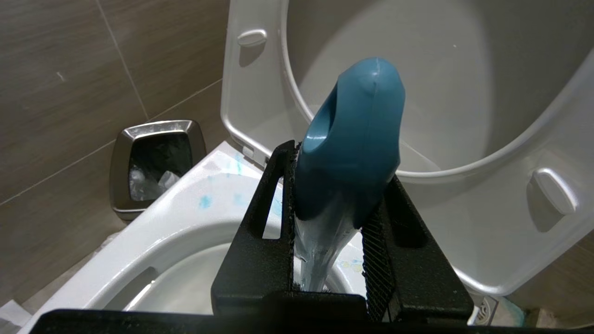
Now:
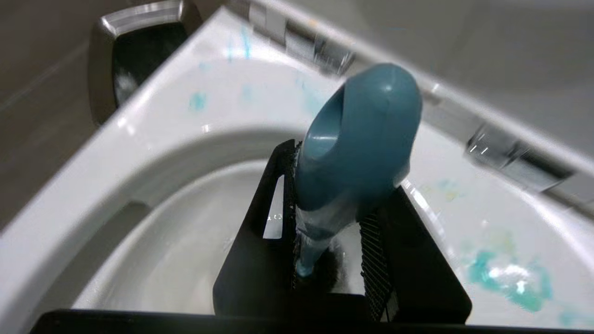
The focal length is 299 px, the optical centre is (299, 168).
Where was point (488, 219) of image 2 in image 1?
hidden
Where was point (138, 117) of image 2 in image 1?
[164, 210]
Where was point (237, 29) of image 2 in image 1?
[233, 156]
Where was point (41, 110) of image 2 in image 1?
[59, 191]
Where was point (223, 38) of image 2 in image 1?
[224, 161]
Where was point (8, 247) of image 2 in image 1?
[66, 294]
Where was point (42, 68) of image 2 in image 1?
[72, 160]
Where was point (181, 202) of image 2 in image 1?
[180, 270]
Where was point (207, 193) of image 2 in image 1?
[200, 264]
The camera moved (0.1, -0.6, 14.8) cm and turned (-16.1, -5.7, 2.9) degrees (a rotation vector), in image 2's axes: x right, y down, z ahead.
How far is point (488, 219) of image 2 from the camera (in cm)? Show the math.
In image 1: hidden, so can't triangulate
Depth ≈ 21.0 cm
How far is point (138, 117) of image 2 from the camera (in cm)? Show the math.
In image 1: (164, 210)
Lens distortion: small
Without the rotation = (164, 210) rotated by (16.1, 5.7, -2.9) degrees = (199, 131)
Disparity in x = 199 - 138 = 61 px
Pixels from centre = 199 - 299 = -100 px
Depth = (focal length · move right - pixels from centre · move ahead) / disparity = (299 · 0.1 - (-100) · 14.8) / 61 = (29.9 - (-1480)) / 61 = 1509.9 / 61 = 24.8 cm
